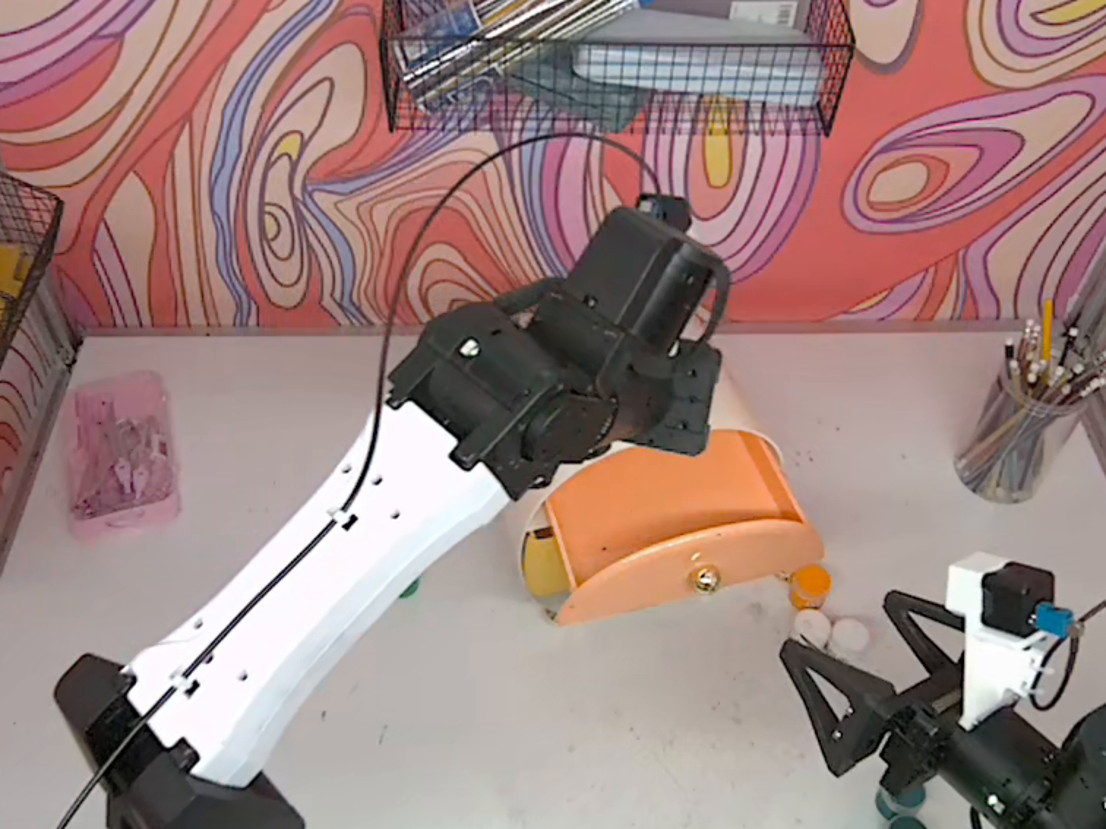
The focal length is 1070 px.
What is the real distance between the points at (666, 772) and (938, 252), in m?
0.660
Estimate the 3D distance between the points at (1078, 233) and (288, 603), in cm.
104.8
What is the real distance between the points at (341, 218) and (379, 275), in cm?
8.4
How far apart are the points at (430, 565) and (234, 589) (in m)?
0.089
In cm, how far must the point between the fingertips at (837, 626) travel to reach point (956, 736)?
10.6
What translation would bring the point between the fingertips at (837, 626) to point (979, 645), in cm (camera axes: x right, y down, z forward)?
4.7, -0.9, -10.5
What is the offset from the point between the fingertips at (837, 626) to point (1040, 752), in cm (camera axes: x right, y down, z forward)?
8.3, 5.1, -10.1
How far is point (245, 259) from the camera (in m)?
1.185
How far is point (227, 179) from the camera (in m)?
1.112
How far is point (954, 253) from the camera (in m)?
1.198
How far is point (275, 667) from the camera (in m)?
0.454
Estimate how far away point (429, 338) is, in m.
0.511
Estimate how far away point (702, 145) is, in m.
1.094
